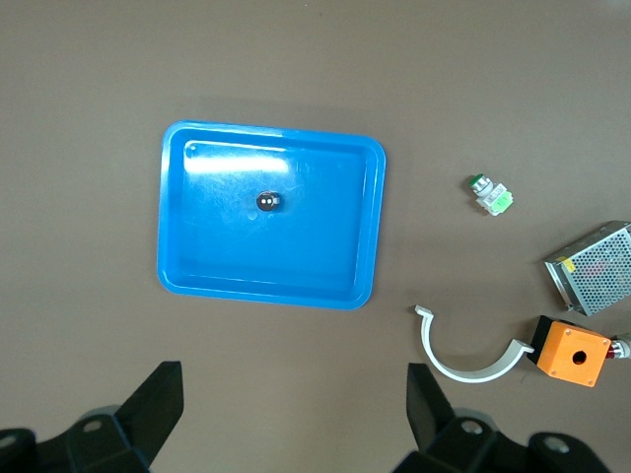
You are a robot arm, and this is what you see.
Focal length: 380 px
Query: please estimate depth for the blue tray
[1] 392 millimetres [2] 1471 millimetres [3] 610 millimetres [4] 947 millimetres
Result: 3
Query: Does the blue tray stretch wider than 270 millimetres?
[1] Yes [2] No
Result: 1
